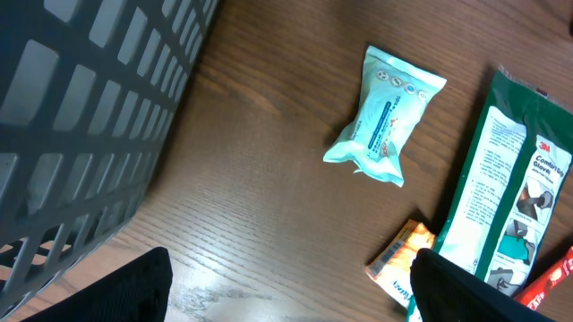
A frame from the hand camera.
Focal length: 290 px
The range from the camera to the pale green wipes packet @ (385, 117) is 0.275 metres.
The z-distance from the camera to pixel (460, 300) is 0.069 metres.
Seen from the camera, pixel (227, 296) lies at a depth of 0.300 metres.
